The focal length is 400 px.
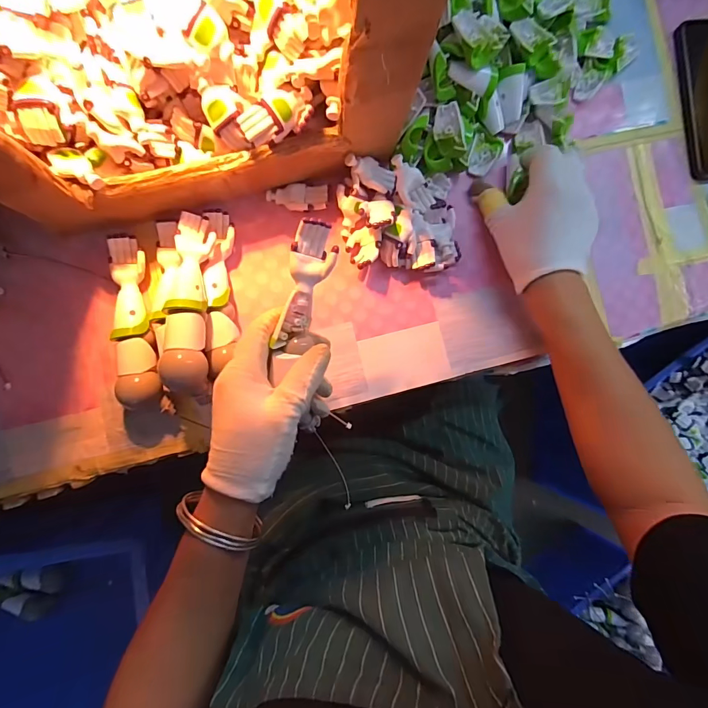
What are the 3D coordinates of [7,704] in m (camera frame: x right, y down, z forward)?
(-0.545, 0.553, 0.635)

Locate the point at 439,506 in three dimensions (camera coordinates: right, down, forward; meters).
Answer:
(0.090, 0.160, 0.423)

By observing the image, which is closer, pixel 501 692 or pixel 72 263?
pixel 501 692

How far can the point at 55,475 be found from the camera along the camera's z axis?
35.4 centimetres

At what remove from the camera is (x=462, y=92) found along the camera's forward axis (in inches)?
14.23

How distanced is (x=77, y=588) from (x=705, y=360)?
1.196 m

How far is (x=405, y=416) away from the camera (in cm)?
46.8

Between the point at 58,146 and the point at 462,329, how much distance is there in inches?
14.21

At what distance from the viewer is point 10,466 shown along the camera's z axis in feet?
1.143

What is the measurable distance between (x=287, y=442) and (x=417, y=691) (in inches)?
5.98

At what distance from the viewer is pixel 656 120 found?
0.427 meters

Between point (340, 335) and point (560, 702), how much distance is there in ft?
1.405

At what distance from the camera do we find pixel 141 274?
357 mm

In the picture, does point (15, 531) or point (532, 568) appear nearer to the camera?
point (15, 531)

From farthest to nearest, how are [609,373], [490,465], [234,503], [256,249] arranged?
1. [490,465]
2. [256,249]
3. [609,373]
4. [234,503]

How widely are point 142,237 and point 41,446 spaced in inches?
7.98

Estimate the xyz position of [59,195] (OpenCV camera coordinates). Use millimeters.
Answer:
(-210, -113, 287)

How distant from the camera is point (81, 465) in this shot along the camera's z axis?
0.360 metres

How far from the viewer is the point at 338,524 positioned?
41.7 centimetres

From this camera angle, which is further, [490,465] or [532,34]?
[490,465]

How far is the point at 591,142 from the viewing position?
16.26 inches

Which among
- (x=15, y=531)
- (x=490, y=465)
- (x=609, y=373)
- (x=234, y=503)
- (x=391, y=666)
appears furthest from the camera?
(x=15, y=531)

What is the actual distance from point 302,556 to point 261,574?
5.8cm
